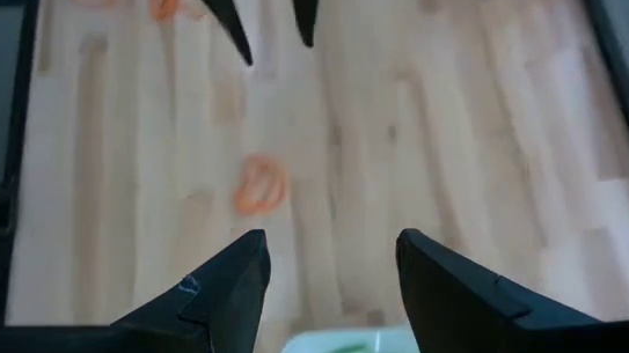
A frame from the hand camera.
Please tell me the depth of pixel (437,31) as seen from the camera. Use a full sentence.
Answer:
Looking through the camera, pixel (437,31) is about 49.6cm away.
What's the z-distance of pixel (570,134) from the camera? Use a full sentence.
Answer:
Seen from the camera, pixel (570,134) lies at a depth of 45.8cm.
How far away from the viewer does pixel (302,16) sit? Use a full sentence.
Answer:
The camera sees pixel (302,16) at a depth of 30.4cm.
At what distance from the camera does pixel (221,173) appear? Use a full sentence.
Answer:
The distance from the camera to pixel (221,173) is 43.9cm.
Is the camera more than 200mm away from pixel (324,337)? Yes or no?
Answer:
Yes
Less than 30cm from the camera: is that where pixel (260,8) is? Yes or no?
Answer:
No
